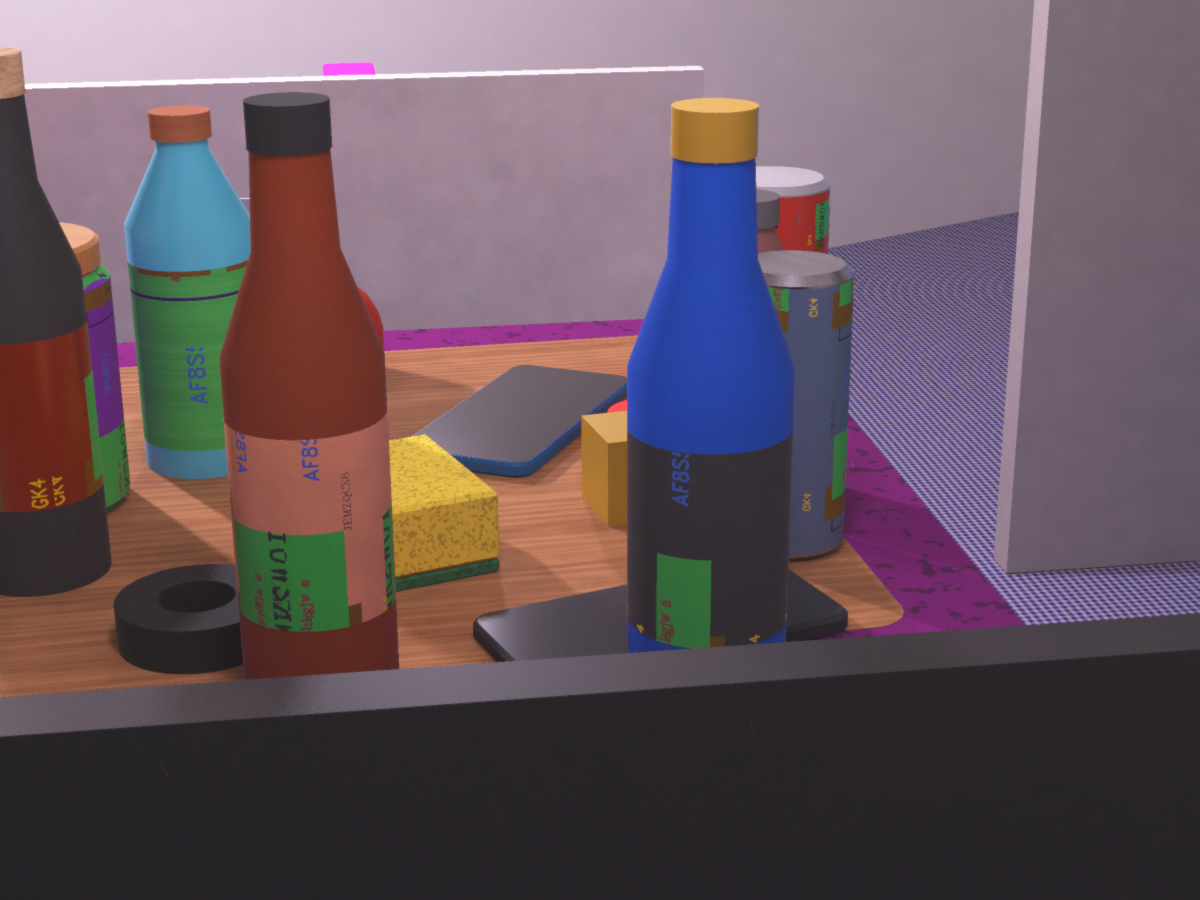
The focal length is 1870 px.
> From where this photo was taken, how far away is the bottle near (305, 419), in cm? Return JSON.
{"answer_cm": 66.2}
> Give the depth of the phone near (523, 418) relative to the camera. Use cm. Return JSON.
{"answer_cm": 101.3}
> Answer this for the image: the point at (402, 498) closer to the camera than the point at (452, 259)? Return JSON.
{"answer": true}
> Could you estimate how much farther the point at (998, 280) is from the camera than the point at (241, 179), in cm? Return JSON.
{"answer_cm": 329.5}
> how far away is the point at (44, 221) from the camera in this shot
Use cm. Return JSON.
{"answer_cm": 78.2}
